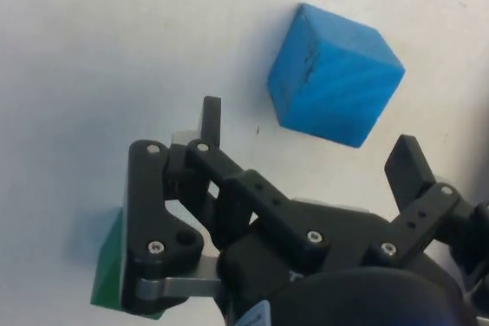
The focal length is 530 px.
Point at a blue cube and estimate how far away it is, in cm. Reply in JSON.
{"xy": [335, 76], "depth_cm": 25.9}
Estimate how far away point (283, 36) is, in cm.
29.7
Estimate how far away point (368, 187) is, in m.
0.374
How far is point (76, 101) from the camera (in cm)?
31.1
